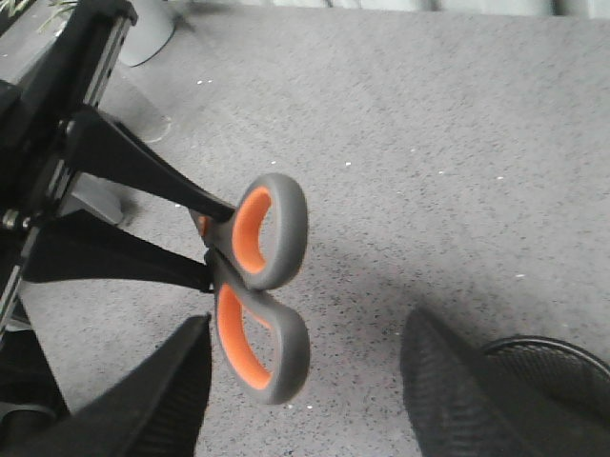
Would you need to slide right to line up with the scissors seen at x=244, y=273? Return JSON.

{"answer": false}

In the direction the gripper is pointing, how far off is the scissors seen at x=244, y=273, in centimeters? Return JSON.

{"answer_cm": 5.0}

